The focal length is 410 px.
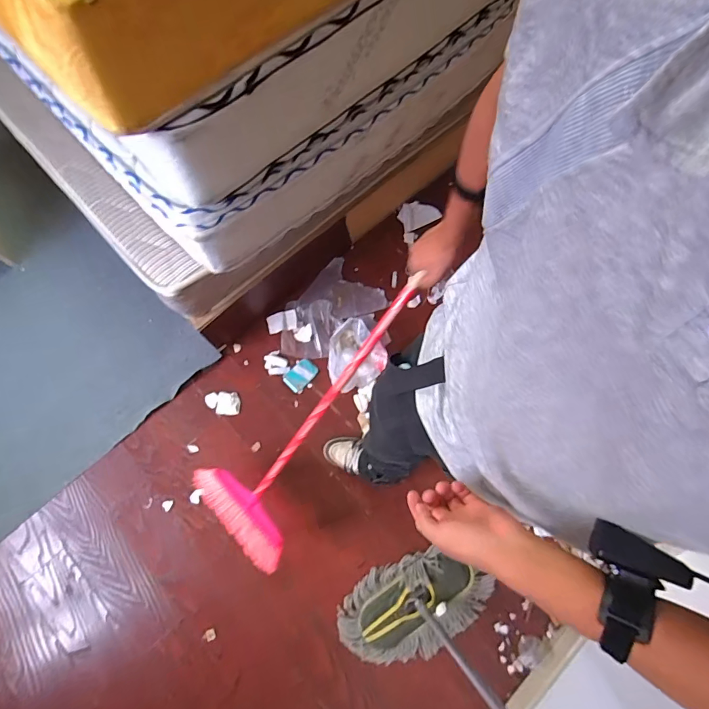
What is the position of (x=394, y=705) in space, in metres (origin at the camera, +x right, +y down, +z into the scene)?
(0.115, 1.000, 1.156)

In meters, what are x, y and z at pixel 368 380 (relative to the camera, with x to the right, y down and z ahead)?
(0.047, 0.088, 1.365)

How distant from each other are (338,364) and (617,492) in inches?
43.59

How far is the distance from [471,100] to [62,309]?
167.9 cm

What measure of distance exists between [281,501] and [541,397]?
1.068m

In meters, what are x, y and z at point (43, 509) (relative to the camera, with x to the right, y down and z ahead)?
(-0.963, 0.479, 1.257)

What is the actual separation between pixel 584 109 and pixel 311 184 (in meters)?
0.894

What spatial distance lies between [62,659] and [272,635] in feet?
2.020

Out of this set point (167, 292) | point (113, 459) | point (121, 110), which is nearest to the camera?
point (121, 110)

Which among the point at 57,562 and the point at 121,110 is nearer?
the point at 121,110

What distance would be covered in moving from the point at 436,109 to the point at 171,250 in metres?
0.832

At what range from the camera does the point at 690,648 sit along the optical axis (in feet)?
1.066

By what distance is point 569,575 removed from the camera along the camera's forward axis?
0.369 m

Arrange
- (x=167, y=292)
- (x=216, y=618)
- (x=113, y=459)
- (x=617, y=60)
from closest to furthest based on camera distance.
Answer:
1. (x=617, y=60)
2. (x=167, y=292)
3. (x=216, y=618)
4. (x=113, y=459)

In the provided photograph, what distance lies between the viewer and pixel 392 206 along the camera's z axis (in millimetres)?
1578

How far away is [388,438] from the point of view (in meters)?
0.711

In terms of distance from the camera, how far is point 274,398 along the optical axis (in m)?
1.390

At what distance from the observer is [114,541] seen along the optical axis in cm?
124.3

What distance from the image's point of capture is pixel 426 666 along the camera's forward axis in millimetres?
1189

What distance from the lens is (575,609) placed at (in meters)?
0.357

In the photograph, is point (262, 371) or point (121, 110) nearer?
point (121, 110)

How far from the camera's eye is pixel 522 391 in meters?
0.300

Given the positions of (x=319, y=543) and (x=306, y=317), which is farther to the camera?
(x=306, y=317)
